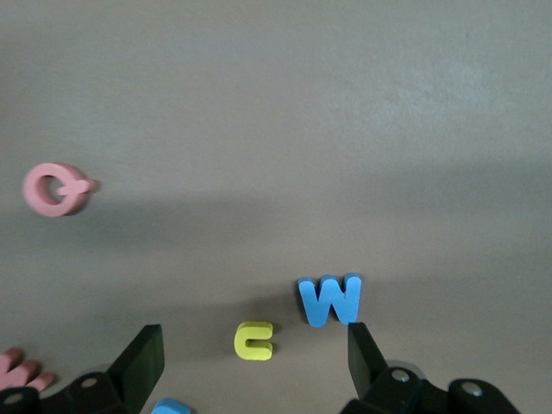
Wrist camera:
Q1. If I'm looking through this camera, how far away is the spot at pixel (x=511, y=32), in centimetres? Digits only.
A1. 19.1

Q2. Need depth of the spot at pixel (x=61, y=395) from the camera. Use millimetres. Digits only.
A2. 104

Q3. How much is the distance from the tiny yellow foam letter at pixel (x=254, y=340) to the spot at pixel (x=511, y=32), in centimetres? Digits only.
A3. 24.3

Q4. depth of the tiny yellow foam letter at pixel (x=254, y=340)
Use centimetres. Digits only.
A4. 21.9

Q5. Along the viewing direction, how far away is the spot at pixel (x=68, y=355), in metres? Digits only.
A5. 0.223

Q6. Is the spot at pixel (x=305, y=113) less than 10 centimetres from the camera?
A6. nope

